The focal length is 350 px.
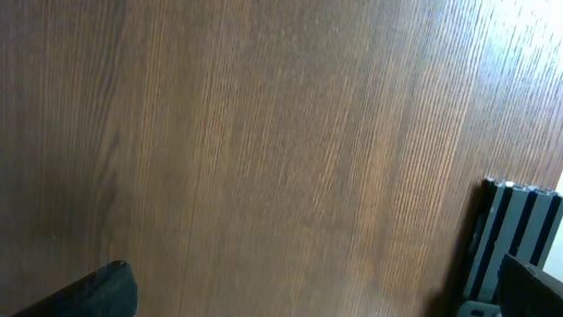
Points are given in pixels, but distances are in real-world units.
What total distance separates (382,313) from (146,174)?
0.843 ft

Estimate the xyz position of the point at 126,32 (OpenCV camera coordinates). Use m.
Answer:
(-0.127, -0.105, 0.296)

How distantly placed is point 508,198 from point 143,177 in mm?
315

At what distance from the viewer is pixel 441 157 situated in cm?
29.3

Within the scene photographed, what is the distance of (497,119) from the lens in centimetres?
28.1

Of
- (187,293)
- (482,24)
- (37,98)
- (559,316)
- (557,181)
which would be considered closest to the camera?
(559,316)

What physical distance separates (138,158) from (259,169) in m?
0.11

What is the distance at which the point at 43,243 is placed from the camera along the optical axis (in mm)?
356

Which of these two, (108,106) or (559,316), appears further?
(108,106)

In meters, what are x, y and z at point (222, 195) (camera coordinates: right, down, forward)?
(-0.052, 0.033, 0.323)

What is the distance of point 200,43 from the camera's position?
292 millimetres

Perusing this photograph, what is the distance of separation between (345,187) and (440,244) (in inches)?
4.02

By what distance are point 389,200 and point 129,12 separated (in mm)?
270

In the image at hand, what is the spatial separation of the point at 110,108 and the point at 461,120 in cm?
30.0

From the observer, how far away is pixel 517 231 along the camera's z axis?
0.930ft

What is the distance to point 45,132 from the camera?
0.33 metres

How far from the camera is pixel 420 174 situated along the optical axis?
0.30m

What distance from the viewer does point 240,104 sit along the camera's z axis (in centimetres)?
30.1

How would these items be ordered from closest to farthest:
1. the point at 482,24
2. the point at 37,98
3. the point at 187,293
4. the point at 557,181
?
the point at 482,24, the point at 557,181, the point at 37,98, the point at 187,293

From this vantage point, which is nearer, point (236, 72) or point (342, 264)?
point (236, 72)

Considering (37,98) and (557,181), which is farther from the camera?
(37,98)

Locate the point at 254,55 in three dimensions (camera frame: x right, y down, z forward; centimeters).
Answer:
(-2.2, -8.5, 29.0)

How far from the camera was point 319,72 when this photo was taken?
28.7 centimetres
